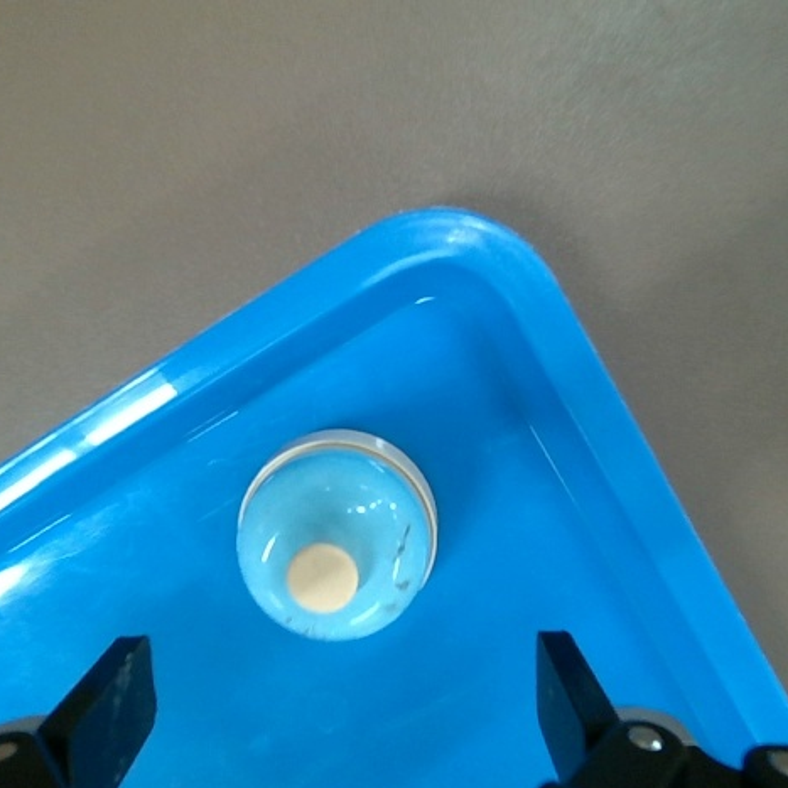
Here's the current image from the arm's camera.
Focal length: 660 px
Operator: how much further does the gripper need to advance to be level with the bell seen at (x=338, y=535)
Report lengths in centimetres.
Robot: 2.1
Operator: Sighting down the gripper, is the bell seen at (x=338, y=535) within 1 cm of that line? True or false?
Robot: False
